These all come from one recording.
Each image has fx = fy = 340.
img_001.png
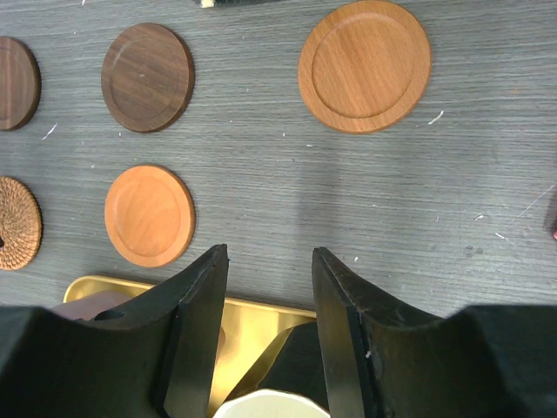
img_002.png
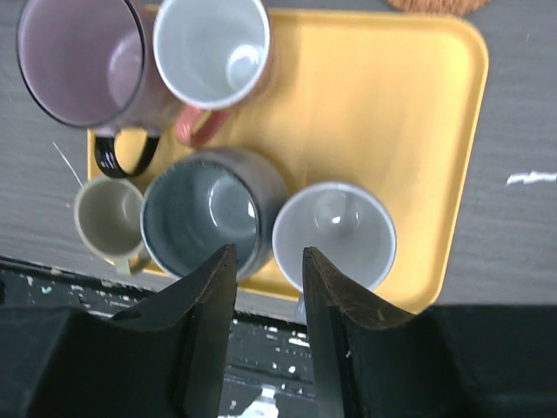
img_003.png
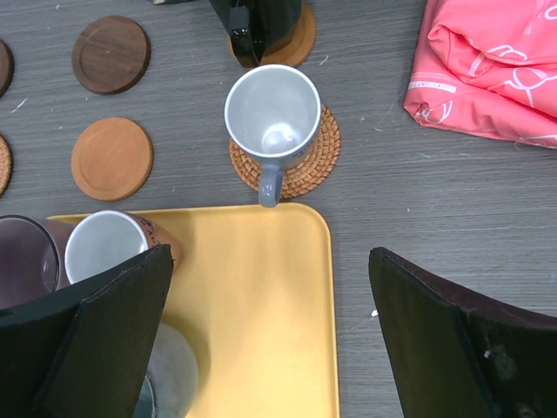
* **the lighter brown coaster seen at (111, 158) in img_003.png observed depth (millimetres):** 351
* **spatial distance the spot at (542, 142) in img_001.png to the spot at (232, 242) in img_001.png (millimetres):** 225
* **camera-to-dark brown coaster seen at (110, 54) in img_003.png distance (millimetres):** 366
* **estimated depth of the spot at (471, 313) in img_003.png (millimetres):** 75
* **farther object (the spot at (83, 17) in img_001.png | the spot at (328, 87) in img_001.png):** spot at (83, 17) in img_001.png
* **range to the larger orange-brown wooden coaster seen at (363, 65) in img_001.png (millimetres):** 234
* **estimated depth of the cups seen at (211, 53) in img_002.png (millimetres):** 240
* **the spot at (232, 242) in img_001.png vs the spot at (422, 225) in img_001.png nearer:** spot at (422, 225) in img_001.png
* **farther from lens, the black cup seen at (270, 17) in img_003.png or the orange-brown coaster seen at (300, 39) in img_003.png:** orange-brown coaster
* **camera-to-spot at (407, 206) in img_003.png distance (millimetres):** 311
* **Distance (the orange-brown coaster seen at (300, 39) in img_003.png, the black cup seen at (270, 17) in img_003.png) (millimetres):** 67
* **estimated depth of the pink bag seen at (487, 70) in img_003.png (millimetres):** 281
